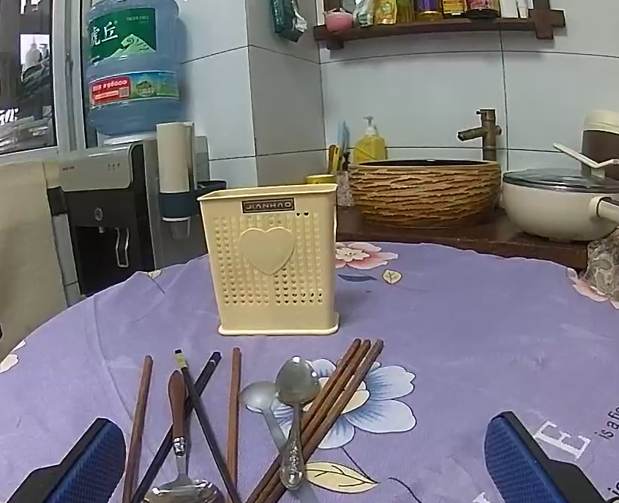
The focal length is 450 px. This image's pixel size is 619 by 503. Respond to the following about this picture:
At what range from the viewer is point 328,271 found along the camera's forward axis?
18.39 inches

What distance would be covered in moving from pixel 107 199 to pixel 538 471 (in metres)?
1.125

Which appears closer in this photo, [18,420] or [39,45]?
[18,420]

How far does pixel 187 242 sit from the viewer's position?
1.162 meters

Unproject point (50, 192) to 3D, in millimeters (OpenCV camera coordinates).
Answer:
(-730, -181, 1115)

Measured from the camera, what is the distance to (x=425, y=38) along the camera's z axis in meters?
1.255

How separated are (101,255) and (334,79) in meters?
0.919

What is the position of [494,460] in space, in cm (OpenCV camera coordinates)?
(4.9, 5.3, 10.0)

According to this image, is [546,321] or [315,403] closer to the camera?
[315,403]

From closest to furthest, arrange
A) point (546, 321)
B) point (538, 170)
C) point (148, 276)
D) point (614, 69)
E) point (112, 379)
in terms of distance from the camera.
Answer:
point (112, 379) < point (546, 321) < point (148, 276) < point (538, 170) < point (614, 69)

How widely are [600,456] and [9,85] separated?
4.960ft

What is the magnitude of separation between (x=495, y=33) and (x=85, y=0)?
125.6 centimetres

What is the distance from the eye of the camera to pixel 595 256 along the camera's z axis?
2.531ft

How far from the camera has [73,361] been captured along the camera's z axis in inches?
17.24

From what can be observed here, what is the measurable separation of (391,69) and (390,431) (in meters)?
1.265

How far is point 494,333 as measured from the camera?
43.5cm

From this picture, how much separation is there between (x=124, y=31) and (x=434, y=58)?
0.891 metres

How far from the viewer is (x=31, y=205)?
106.4 centimetres

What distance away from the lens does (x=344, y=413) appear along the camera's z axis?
1.090 ft

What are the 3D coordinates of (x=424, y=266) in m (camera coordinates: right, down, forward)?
(0.184, 0.022, 0.702)

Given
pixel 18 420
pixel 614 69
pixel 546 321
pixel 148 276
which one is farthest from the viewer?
pixel 614 69

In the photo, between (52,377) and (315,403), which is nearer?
(315,403)

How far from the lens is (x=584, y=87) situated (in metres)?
1.069
